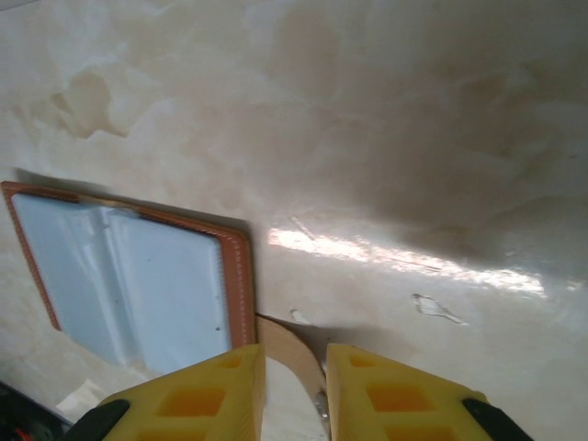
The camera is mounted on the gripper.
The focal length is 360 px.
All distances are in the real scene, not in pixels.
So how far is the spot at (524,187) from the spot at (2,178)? roughly 26.2 cm
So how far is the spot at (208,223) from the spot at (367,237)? roughly 6.4 cm
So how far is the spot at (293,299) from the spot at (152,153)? roughly 8.3 cm
